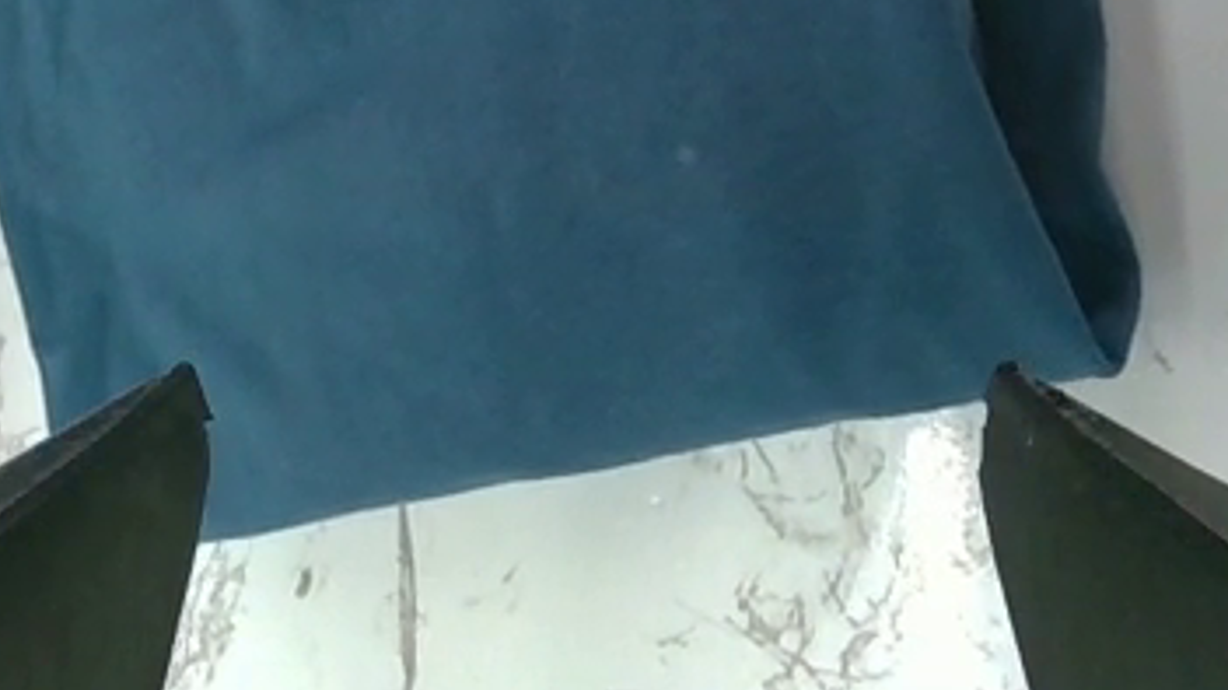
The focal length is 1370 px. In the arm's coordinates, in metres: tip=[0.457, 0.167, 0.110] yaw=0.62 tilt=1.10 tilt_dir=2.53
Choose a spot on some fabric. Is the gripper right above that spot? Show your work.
Fabric: at (526, 33)
Spot straight below the gripper: (848, 408)
Gap right in the image ≈ -0.041 m
Gap up in the image ≈ 0.058 m
Image right, in the arm's axes = (cos(yaw), sin(yaw)) = (cos(0.62), sin(0.62)) = (0.814, 0.581)
Image up, in the arm's axes = (-sin(yaw), cos(yaw)) = (-0.581, 0.814)
Move = gap right × image right + gap up × image up = -0.041 × (0.814, 0.581) + 0.058 × (-0.581, 0.814) = (-0.067, 0.023) m
Goal = tip + move = (0.457, 0.167) + (-0.067, 0.023) = (0.390, 0.190) m
Distance to move = √((-0.067)² + 0.023²) = 0.071 m
Lined up (within 0.02 m)? 0.071 ≥ 0.02, so no
